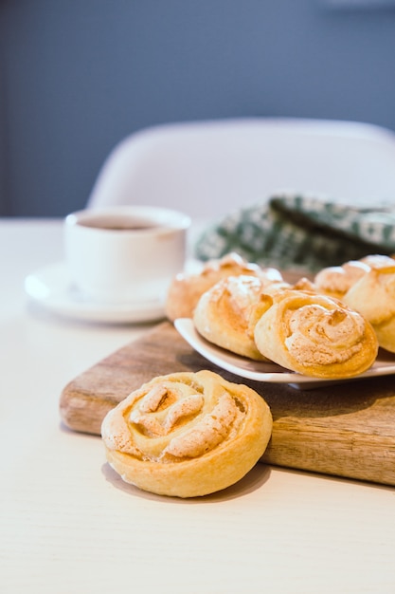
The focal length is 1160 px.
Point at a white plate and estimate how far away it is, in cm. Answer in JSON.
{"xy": [78, 306], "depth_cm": 83.5}
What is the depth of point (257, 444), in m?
0.611
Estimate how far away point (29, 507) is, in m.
0.601
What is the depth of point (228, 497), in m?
0.612
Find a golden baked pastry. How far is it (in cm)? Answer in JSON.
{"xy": [187, 435], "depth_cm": 60.1}
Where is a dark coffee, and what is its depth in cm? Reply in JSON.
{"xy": [118, 223], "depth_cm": 91.9}
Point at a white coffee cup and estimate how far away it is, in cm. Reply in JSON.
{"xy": [125, 251], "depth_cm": 85.5}
